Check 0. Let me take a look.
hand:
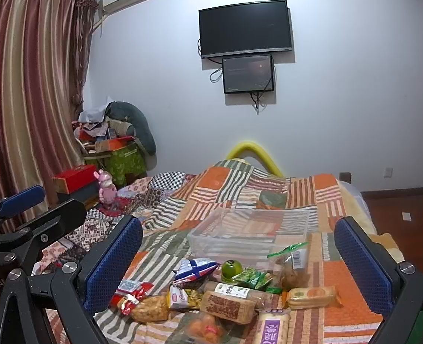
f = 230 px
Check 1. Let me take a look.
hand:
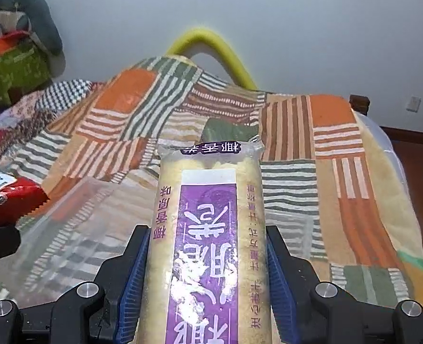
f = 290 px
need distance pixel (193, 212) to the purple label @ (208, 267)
0.02 metres
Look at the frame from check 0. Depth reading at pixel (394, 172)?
1.56 metres
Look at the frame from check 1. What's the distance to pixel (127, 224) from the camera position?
0.37 metres
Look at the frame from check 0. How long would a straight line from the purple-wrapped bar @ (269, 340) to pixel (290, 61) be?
1.78 metres
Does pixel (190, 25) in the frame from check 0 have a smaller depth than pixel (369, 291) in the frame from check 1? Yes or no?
no
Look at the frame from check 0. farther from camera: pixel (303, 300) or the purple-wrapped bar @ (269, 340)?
pixel (303, 300)
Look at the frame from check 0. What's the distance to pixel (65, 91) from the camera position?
1.78 metres
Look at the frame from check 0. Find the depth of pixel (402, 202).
1.50 metres
